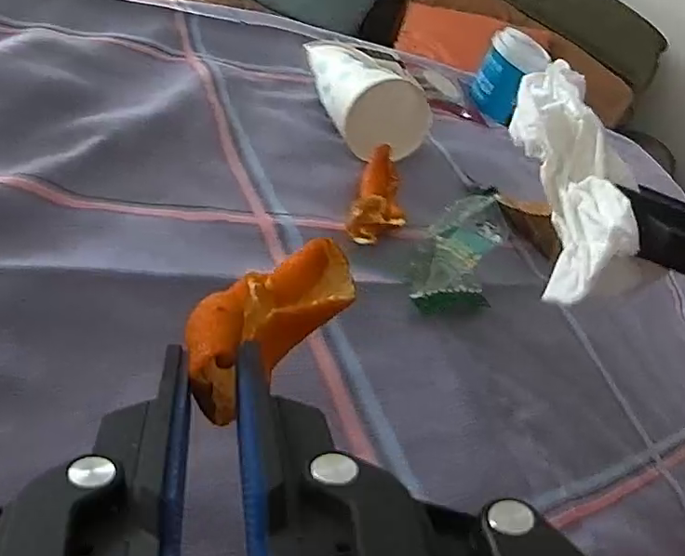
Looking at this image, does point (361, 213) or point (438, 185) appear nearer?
point (361, 213)

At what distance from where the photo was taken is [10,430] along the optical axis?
130 mm

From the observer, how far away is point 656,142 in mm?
1523

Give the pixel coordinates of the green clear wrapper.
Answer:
(450, 253)

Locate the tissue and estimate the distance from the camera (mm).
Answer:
(571, 182), 161 mm

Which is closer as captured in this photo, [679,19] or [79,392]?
[79,392]

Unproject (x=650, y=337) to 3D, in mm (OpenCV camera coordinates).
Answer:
(205, 43, 338)

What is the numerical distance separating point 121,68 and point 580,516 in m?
0.309

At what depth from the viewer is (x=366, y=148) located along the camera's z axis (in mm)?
318

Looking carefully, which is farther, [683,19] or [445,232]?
[683,19]

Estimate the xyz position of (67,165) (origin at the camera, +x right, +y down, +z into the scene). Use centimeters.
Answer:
(-10.8, -4.4, 20.5)

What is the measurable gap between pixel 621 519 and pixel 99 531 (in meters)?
0.228

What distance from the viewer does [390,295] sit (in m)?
0.247

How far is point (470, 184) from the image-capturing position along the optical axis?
1.195ft

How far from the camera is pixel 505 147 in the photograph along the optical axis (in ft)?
1.484

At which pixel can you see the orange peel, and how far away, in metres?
[269, 309], 0.132 metres

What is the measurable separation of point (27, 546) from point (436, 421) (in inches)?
6.53

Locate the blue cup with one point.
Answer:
(508, 76)

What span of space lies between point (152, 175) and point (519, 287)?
0.198 m

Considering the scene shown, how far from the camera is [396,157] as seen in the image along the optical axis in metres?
0.325

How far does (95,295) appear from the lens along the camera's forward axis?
6.78 inches
